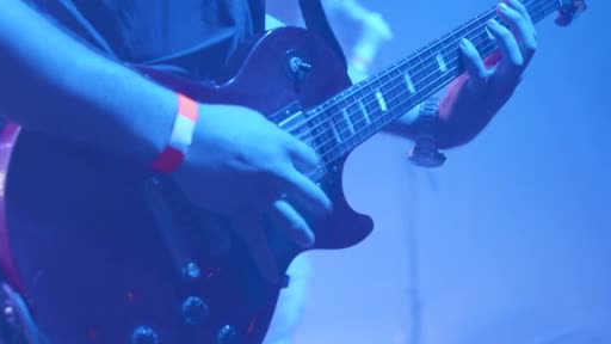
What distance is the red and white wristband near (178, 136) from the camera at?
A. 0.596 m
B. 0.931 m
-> B
